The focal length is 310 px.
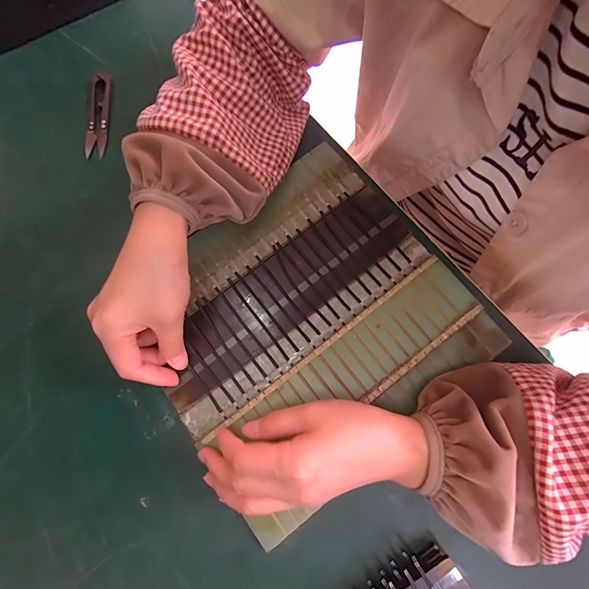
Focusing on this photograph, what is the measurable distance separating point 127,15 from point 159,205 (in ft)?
1.028

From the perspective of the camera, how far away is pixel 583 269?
20.2cm

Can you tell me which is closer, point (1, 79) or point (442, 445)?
point (442, 445)

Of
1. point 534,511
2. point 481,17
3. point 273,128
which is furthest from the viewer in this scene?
point 273,128

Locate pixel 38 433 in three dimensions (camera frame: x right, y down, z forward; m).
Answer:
(-0.224, 0.121, 0.271)

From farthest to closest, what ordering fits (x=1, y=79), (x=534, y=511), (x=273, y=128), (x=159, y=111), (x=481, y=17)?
(x=1, y=79)
(x=273, y=128)
(x=159, y=111)
(x=534, y=511)
(x=481, y=17)

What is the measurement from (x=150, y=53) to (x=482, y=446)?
51.6 centimetres

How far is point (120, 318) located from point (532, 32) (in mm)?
294

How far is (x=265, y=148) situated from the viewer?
27.9cm

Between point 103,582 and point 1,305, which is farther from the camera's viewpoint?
point 1,305

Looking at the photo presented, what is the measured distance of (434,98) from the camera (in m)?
0.217

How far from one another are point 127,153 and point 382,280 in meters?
0.232

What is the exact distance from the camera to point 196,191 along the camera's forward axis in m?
0.229

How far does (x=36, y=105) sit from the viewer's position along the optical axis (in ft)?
1.121

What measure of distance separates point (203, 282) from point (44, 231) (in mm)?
176

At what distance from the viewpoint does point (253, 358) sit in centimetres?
27.8

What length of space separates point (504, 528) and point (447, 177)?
258 millimetres

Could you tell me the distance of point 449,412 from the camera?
0.736 ft

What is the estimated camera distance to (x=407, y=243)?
0.295 meters

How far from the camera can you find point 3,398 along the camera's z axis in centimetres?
27.6

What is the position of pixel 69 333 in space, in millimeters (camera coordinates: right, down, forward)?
(-208, 36, 286)

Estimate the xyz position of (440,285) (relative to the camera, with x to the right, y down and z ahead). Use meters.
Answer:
(0.133, -0.008, 0.283)

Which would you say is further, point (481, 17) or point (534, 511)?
point (534, 511)
